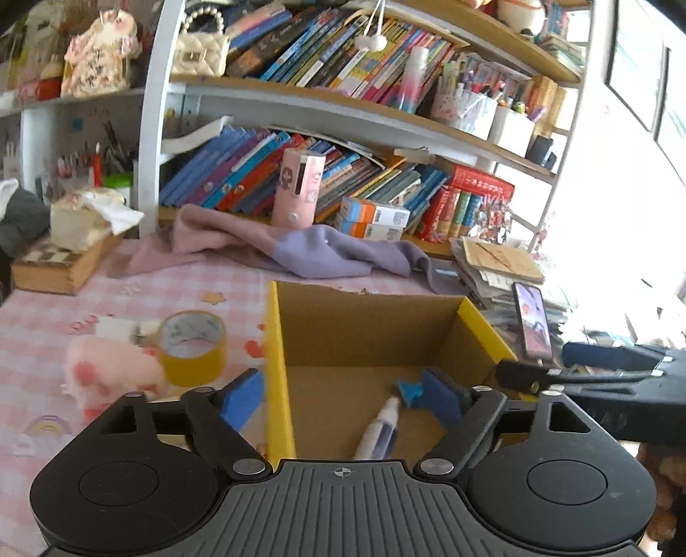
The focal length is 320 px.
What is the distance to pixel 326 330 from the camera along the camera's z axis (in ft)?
1.17

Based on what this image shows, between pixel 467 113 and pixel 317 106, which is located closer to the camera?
pixel 467 113

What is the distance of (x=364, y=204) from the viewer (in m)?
0.63

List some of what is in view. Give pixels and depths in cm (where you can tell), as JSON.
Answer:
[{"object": "wooden tray", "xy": [64, 266]}, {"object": "phone", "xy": [534, 321], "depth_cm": 52.3}, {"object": "yellow tape roll", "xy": [193, 347]}, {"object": "pink plush toy", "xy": [112, 373], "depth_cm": 22.7}, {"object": "crowded bookshelf", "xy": [343, 112]}, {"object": "small spray bottle", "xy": [380, 433], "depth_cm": 28.5}]

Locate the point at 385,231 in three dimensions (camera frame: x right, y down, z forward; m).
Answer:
(0.088, -0.142, 0.686)

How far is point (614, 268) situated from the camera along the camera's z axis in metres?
1.03

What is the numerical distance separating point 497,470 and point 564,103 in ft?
3.21

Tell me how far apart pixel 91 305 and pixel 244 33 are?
0.55m

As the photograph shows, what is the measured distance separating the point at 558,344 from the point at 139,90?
3.113 feet

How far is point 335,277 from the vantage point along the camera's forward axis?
58.2 cm

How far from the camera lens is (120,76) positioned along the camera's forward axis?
1.226ft

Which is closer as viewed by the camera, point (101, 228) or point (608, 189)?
point (101, 228)

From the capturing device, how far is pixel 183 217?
0.51 meters

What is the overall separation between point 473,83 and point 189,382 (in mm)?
711

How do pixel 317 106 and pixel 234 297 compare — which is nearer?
pixel 234 297

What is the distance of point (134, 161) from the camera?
525 mm

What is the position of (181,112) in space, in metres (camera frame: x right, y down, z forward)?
(-0.415, -0.468, 0.640)

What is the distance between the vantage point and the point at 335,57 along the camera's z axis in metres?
0.52
